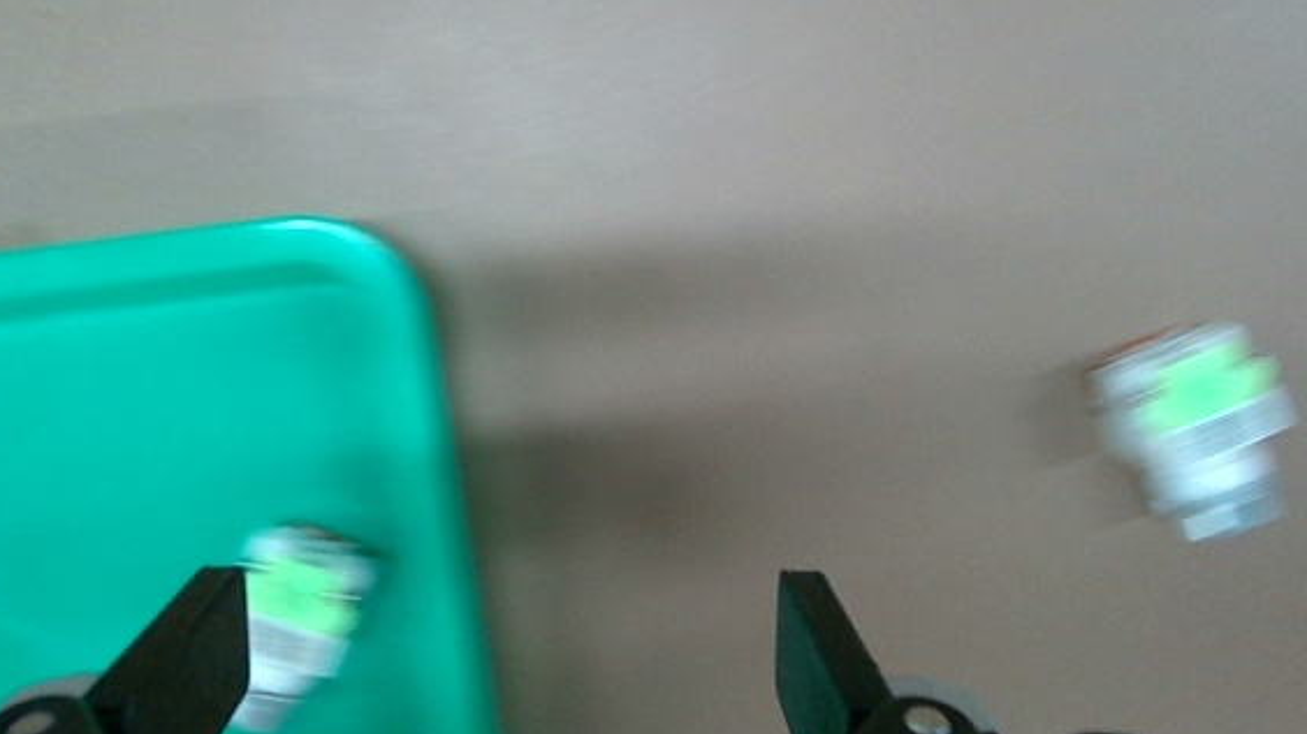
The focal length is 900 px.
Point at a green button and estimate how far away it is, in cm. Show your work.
Location: (302, 614)
Endpoints: (301, 700), (311, 529)
Size in the image = sqrt((311 - 301)^2 + (700 - 529)^2) = 171 px
True size ≈ 5.9 cm
Distance = focal length * true size / size in the image = 900 * 5.9 / 171 = 31.1 cm
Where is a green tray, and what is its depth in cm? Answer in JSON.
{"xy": [59, 406], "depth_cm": 31.7}
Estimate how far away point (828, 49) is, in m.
0.306
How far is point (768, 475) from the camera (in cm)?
32.3
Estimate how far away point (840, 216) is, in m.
0.313
